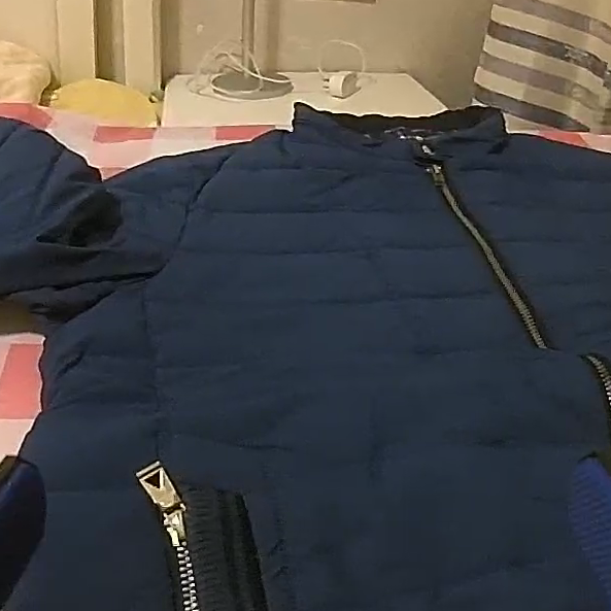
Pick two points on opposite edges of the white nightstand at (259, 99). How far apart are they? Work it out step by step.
Actual size ≈ 51.9 cm
Edges: (163, 102), (433, 95)
Size in the image = sqrt((433 - 163)^2 + (102 - 95)^2) = 270 px
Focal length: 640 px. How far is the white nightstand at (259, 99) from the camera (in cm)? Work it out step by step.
Distance = focal length * actual size / size in the image = 640 * 51.9 / 270 = 123.0 cm
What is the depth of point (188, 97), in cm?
112.6
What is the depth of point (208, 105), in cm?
109.4
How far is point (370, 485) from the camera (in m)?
0.239
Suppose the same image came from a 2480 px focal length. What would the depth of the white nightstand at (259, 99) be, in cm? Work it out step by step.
Distance = focal length * actual size / size in the image = 2480 * 51.9 / 270 = 476.7 cm
